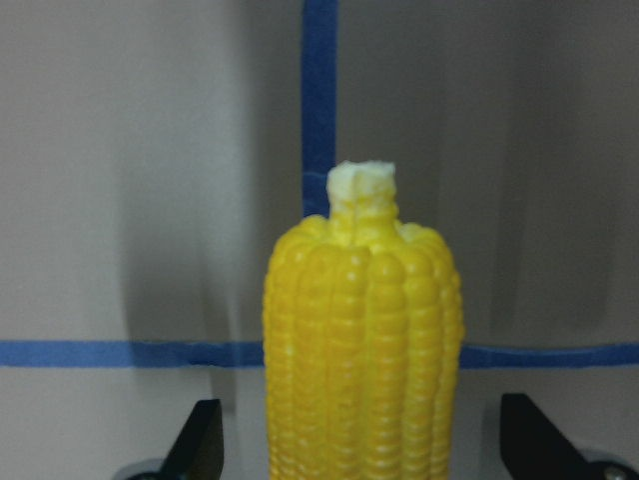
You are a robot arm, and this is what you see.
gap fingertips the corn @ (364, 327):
6.9 centimeters.
